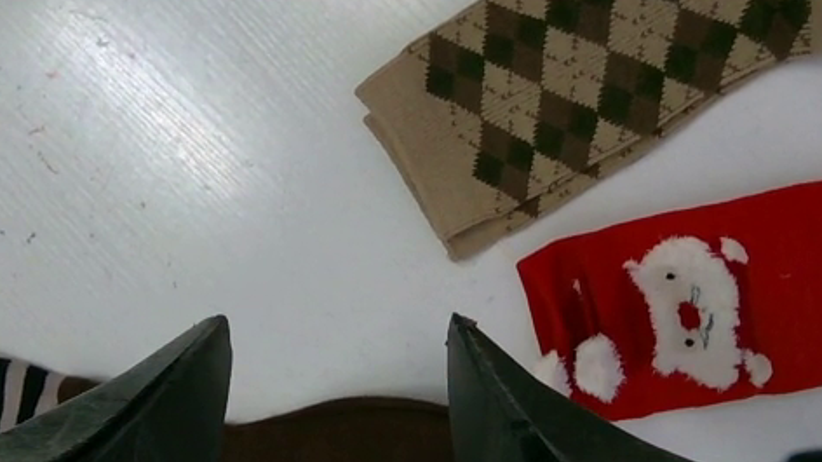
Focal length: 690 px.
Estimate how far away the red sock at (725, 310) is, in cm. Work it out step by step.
True span ≈ 8.1 cm
Opposite edges: (708, 206), (741, 399)
Span in the image = √((741 - 708)² + (399 - 206)²) = 196 px
Distance = focal length × true span / span in the image = 690 × 8.1 / 196 = 28.5 cm
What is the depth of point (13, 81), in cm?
32.0
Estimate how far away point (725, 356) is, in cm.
27.6
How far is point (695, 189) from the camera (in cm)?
27.3
